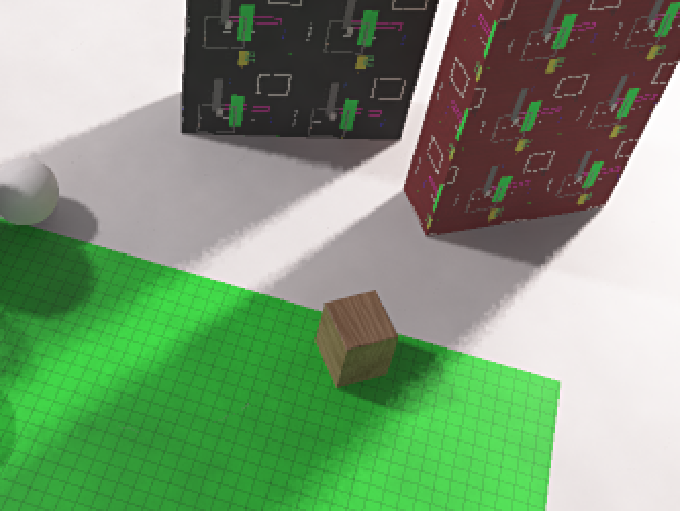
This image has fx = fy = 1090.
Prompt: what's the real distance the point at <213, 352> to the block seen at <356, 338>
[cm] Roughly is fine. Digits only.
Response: 12

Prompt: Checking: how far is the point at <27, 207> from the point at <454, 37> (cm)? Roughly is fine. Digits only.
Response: 37

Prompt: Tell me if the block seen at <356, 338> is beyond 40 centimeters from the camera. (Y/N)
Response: Y

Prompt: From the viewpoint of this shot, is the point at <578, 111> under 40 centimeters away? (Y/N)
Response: N

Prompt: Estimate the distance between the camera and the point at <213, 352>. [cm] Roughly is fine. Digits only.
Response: 87

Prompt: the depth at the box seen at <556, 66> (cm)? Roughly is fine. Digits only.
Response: 84

